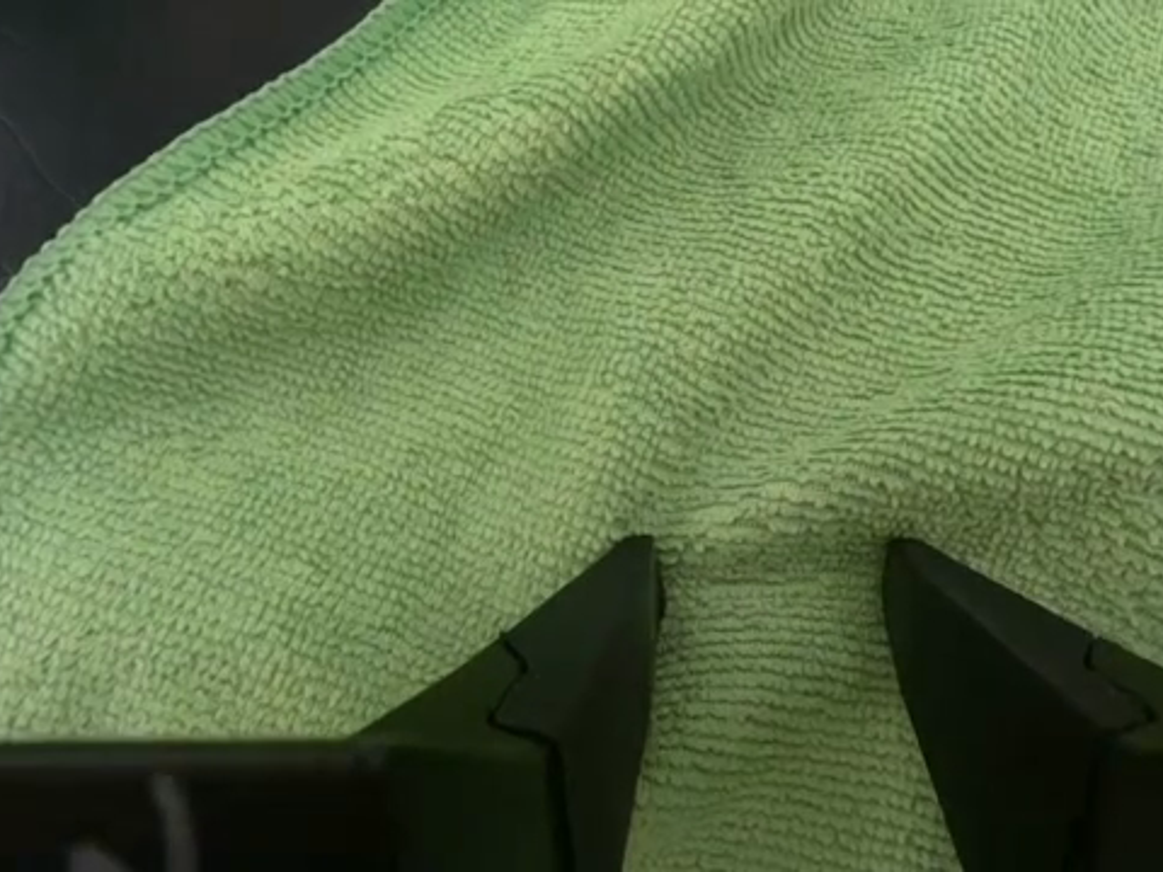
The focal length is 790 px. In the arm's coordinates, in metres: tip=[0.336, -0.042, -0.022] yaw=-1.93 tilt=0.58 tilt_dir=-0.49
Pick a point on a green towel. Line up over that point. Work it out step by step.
Green towel: pixel (778, 282)
Spot straight below the gripper: (774, 580)
Gap right in the picture ≈ 0.000 m
Gap up in the picture ≈ 0.042 m
Picture right, in the arm's axes = (cos(yaw), sin(yaw)) = (cos(-1.93), sin(-1.93)) = (-0.352, -0.936)
Picture up, in the arm's axes = (-sin(yaw), cos(yaw)) = (0.936, -0.352)
Move = gap right · picture right + gap up · picture up = 0.000 · (-0.352, -0.936) + 0.042 · (0.936, -0.352) = (0.039, -0.015) m
Target = tip + move = (0.336, -0.042) + (0.039, -0.015) = (0.375, -0.057) m
Length of the move = √(0.039² + (-0.015)²) = 0.042 m
Already lined up (within 0.02 m)? 0.042 ≥ 0.02, so no
